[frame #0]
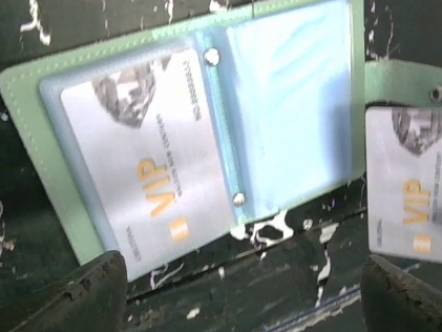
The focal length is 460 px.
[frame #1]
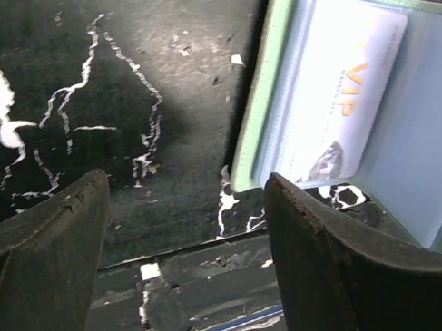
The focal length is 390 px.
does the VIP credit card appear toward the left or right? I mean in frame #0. right
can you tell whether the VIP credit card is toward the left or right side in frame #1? right
